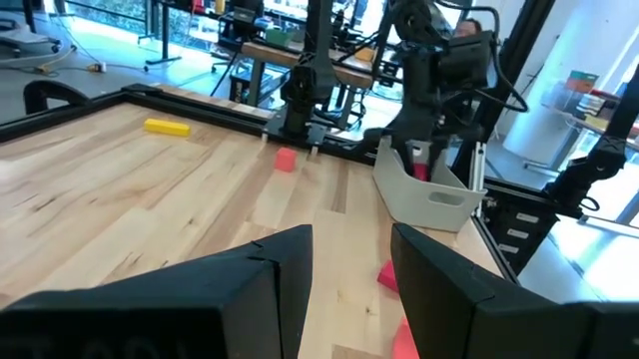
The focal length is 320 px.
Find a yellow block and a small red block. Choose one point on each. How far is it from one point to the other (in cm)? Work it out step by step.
Yellow block: pixel (167, 128), depth: about 59.9 cm
Small red block: pixel (285, 158), depth: about 58.1 cm
Offset across the image: about 22.9 cm
Depth offset = 59.9 - 58.1 = 1.8 cm
Total distance = sqrt(offset across the image^2 + depth offset^2) = sqrt(22.9^2 + 1.8^2) = 23.0 cm
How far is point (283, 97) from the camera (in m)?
0.672
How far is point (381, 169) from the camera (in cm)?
60.4
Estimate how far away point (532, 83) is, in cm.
371.2
